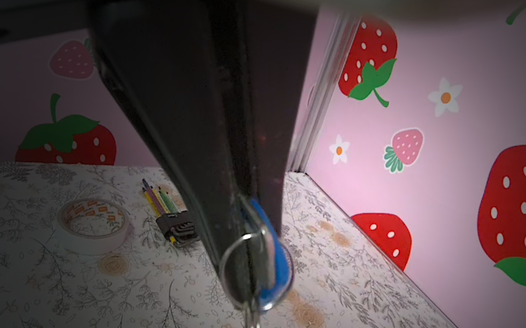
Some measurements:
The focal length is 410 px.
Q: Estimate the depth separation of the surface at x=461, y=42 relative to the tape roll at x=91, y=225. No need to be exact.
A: 12 centimetres.
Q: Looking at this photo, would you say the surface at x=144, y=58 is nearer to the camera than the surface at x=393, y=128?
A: yes
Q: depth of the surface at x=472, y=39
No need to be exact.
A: I'd estimate 67 centimetres.
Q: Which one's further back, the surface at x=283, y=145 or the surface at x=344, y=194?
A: The surface at x=344, y=194, it's more distant.
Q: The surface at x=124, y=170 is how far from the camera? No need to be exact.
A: The depth is 73 centimetres.
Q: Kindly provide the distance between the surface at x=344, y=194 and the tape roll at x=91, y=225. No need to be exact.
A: My estimate is 53 centimetres.
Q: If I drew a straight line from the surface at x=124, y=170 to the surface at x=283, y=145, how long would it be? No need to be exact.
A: They're about 68 centimetres apart.
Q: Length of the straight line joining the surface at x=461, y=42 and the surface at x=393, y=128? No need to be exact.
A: Best guess: 19 centimetres.
